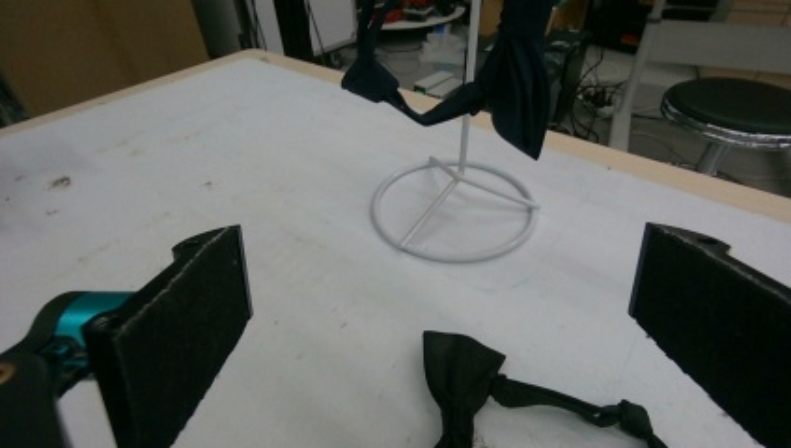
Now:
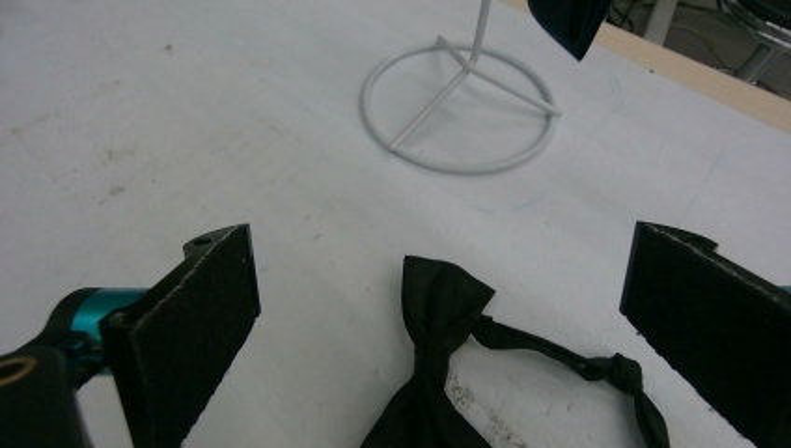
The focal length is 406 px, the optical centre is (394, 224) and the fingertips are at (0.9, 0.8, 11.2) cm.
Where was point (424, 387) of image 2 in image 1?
[453, 443]
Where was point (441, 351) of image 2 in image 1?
[465, 411]
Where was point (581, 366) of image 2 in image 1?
[594, 416]
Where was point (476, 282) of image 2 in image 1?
[488, 350]
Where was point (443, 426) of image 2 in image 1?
out of view
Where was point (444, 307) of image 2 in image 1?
[463, 372]
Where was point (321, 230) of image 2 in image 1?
[348, 319]
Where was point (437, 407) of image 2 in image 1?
out of view
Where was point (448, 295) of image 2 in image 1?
[465, 362]
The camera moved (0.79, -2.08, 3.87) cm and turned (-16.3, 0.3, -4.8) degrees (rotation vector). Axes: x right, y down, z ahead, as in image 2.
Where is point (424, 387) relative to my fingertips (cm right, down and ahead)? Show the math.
Same point in image 1: (453, 443)
Lens distortion: small
Corrected for the turn = (453, 443) rotated by (16.3, -0.3, 4.8) degrees = (433, 314)
Disparity in y = 314 - 387 = -73 px
Pixels from centre = 314 - 224 = 90 px
Depth = (focal length * move down - pixels from centre * move ahead) / disparity = (406 * (-2.08) - 90 * 3.87) / (-73) = (-844.48 - 348.3) / (-73) = -1192.78 / (-73) = 16.3 cm
Right of the camera = (x - centre x) * depth / focal length = (424 - 394) * 16.3 / 406 = 1.2 cm
Down from the camera = (y - centre y) * depth / focal length = (387 - 224) * 16.3 / 406 = 6.5 cm
From the fingertips = (right, down, depth) - fingertips = (1.2, 6.5, 16.3) - (0.9, 0.8, 11.2) = (0.3, 5.7, 5.1) cm
Between the fingers? no
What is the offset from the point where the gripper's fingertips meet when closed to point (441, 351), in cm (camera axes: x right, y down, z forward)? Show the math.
Same point in image 1: (465, 411)
Lens distortion: small
Corrected for the turn = (465, 411) rotated by (16.3, -0.3, 4.8) degrees = (447, 289)
Disparity in y = 289 - 351 = -62 px
Pixels from centre = 289 - 224 = 65 px
Depth = (focal length * move down - pixels from centre * move ahead) / disparity = (406 * (-2.08) - 65 * 3.87) / (-62) = (-844.48 - 251.55) / (-62) = -1096.03 / (-62) = 17.7 cm
Right of the camera = (x - centre x) * depth / focal length = (441 - 394) * 17.7 / 406 = 2.0 cm
Down from the camera = (y - centre y) * depth / focal length = (351 - 224) * 17.7 / 406 = 5.5 cm
From the fingertips = (right, down, depth) - fingertips = (2.0, 5.5, 17.7) - (0.9, 0.8, 11.2) = (1.1, 4.7, 6.5) cm
Between the fingers? no
